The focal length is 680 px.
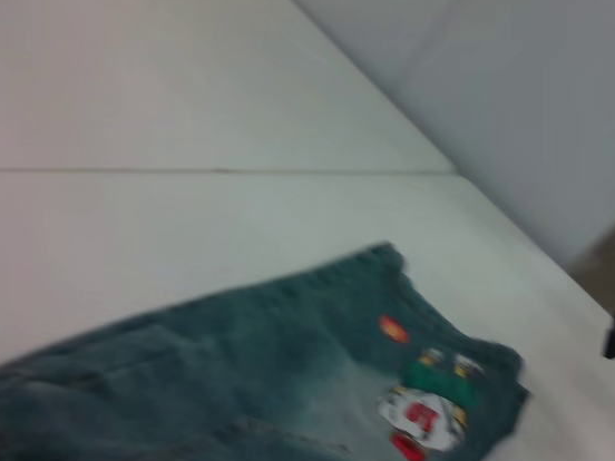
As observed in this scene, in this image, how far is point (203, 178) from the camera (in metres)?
0.580

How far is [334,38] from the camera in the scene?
1.149 meters

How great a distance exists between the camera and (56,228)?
436 millimetres

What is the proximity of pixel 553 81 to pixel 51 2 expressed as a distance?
63.7 cm

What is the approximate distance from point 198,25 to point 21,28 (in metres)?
0.288

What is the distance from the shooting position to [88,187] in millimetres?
485

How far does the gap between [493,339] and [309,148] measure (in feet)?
0.924

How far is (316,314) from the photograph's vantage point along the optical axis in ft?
1.684

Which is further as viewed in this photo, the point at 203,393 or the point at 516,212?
the point at 516,212

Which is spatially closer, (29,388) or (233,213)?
(29,388)

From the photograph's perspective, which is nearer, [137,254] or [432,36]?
[137,254]

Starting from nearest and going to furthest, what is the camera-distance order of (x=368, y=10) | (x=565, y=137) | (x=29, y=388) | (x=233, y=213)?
(x=29, y=388)
(x=233, y=213)
(x=565, y=137)
(x=368, y=10)

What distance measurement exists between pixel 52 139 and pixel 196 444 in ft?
0.870

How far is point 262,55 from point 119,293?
0.554m

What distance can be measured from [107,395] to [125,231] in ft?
0.477

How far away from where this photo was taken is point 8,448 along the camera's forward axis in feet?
1.001

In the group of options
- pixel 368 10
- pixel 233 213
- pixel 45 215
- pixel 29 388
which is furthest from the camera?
pixel 368 10

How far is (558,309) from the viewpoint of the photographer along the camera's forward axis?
2.590 feet

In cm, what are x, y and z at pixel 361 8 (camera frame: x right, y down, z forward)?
(8.8, -36.2, 111.4)

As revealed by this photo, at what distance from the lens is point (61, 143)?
1.668 feet

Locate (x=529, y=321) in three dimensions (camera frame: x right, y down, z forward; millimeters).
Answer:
(235, 96, 720)

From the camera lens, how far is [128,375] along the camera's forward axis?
14.69 inches

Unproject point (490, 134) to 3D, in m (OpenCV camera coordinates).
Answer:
(0.266, -0.140, 0.991)
